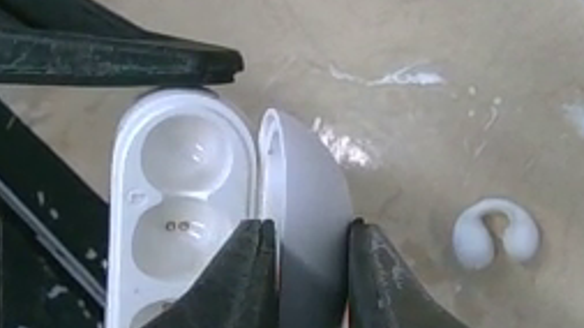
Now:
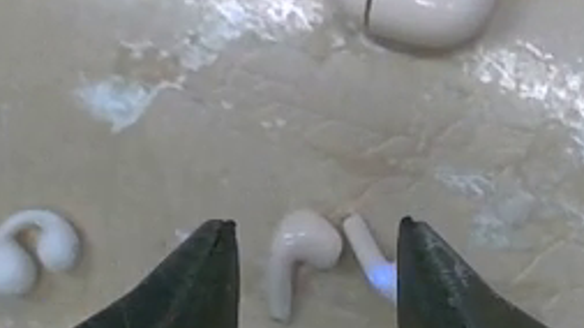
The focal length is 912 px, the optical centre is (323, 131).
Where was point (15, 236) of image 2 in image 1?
[482, 217]
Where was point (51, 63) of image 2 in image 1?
[550, 74]
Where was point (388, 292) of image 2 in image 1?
out of view
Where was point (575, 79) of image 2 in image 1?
out of view
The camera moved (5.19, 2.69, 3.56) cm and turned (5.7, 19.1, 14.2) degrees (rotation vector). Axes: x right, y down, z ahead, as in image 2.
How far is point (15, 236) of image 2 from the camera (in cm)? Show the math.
Same point in image 1: (482, 217)
Lens distortion: small
Without the rotation = (482, 217) rotated by (-5.7, -19.1, -14.2) degrees = (206, 305)
Parallax in x = 206 - 15 = 191 px
Pixels from centre = 206 - 323 = -117 px
Depth = (focal length · move right - pixels from centre · move ahead) / parallax = (912 · 5.19 - (-117) · 3.56) / 191 = (4733.28 - (-416.52)) / 191 = 5149.8 / 191 = 27.0 cm
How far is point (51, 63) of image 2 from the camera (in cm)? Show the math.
Same point in image 1: (550, 74)
Lens distortion: small
Without the rotation = (550, 74) rotated by (-5.7, -19.1, -14.2) degrees = (235, 150)
Parallax in x = 235 - 51 = 184 px
Pixels from centre = 235 - 323 = -88 px
Depth = (focal length · move right - pixels from centre · move ahead) / parallax = (912 · 5.19 - (-88) · 3.56) / 184 = (4733.28 - (-313.28)) / 184 = 5046.56 / 184 = 27.4 cm
